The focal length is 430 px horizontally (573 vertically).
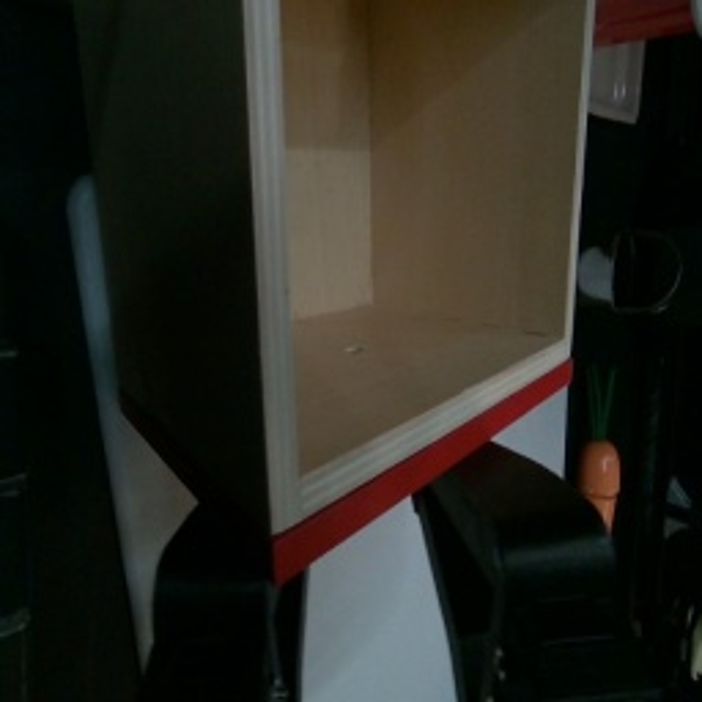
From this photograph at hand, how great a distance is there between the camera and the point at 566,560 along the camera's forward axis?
0.07 m

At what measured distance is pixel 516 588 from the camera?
0.231 feet

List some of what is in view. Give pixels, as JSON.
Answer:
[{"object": "red box", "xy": [415, 245]}]

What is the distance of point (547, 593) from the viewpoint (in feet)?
0.23
